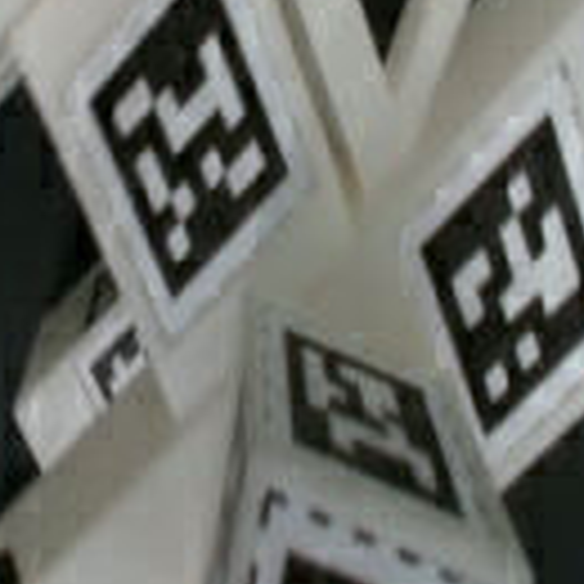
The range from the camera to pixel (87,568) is 0.109 metres.
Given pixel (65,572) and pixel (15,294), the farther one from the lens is pixel (15,294).
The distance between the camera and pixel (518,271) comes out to 0.104 metres.
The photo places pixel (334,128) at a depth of 0.109 metres.
